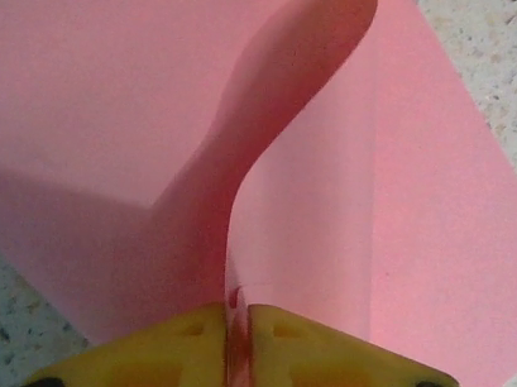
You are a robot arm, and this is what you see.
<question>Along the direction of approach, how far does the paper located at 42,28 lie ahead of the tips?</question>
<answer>24 mm.</answer>
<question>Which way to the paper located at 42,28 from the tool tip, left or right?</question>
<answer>Left.</answer>
